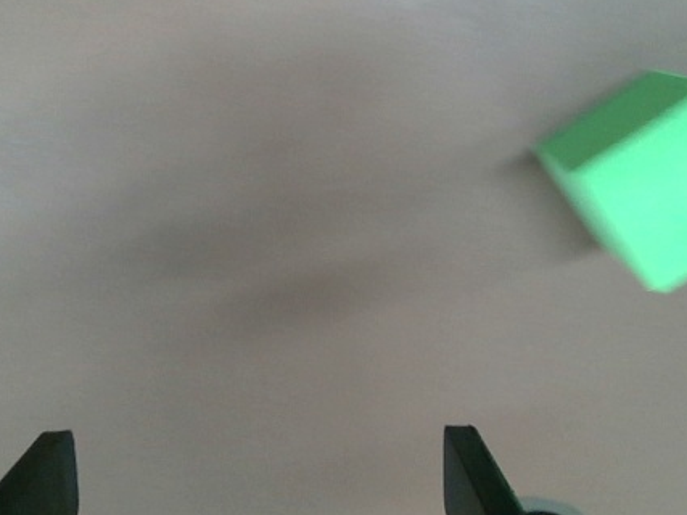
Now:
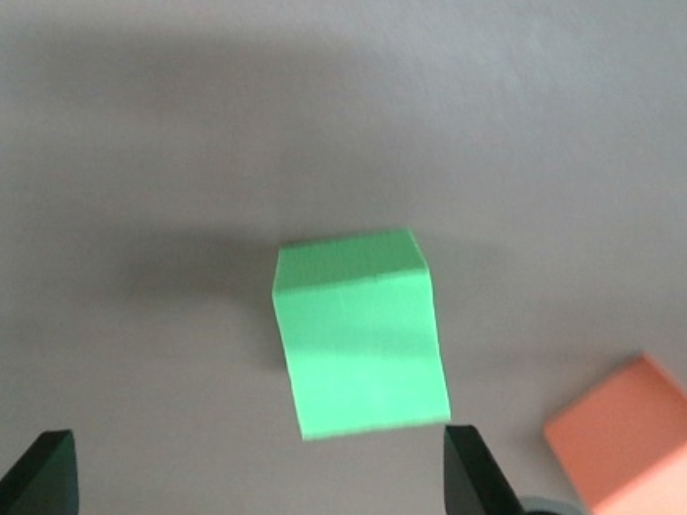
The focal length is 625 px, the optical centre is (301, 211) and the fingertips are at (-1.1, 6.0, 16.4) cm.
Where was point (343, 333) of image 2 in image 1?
[659, 179]
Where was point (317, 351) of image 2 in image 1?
[639, 207]
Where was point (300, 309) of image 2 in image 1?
[607, 175]
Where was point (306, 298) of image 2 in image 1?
[609, 162]
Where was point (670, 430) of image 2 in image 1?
out of view
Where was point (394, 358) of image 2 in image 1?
out of view
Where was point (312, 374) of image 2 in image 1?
[642, 230]
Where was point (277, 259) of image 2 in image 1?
[540, 156]
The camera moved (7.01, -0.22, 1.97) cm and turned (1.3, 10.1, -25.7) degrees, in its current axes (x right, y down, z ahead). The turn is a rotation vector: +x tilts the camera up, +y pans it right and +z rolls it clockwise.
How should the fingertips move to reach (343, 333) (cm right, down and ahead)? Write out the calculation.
In image 1: (659, 179)
Lens distortion: small
With the camera's turn undone = (659, 179) rotated by (-1.3, -10.1, 25.7) degrees = (506, 318)
Disparity in x = 506 − 343 = 163 px
Pixels from centre = 506 − 301 = 205 px
Depth = (focal length × move right − pixels from centre × move ahead) ÷ disparity = (625 × 7.01 − 205 × 1.97) ÷ 163 = (4381.25 − 403.85) ÷ 163 = 3977.4 ÷ 163 = 24.4 cm
Right of the camera = (x − centre x) × depth ÷ focal length = (343 − 301) × 24.4 ÷ 625 = 1.6 cm
Down from the camera = (y − centre y) × depth ÷ focal length = (333 − 211) × 24.4 ÷ 625 = 4.8 cm
From the fingertips = (right, down, depth) − fingertips = (1.6, 4.8, 24.4) − (-1.1, 6.0, 16.4) = (2.7, -1.2, 8.0) cm
Is that point where the fingertips would close? no
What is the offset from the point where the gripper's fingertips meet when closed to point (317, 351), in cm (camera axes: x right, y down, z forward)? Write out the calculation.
In image 1: (639, 207)
Lens distortion: small
With the camera's turn undone = (639, 207) rotated by (-1.3, -10.1, 25.7) degrees = (480, 334)
Disparity in x = 480 − 317 = 163 px
Pixels from centre = 480 − 301 = 179 px
Depth = (focal length × move right − pixels from centre × move ahead) ÷ disparity = (625 × 7.01 − 179 × 1.97) ÷ 163 = (4381.25 − 352.63) ÷ 163 = 4028.62 ÷ 163 = 24.7 cm
Right of the camera = (x − centre x) × depth ÷ focal length = (317 − 301) × 24.7 ÷ 625 = 0.6 cm
Down from the camera = (y − centre y) × depth ÷ focal length = (351 − 211) × 24.7 ÷ 625 = 5.5 cm
From the fingertips = (right, down, depth) − fingertips = (0.6, 5.5, 24.7) − (-1.1, 6.0, 16.4) = (1.7, -0.5, 8.3) cm
Is that point where the fingertips would close? no
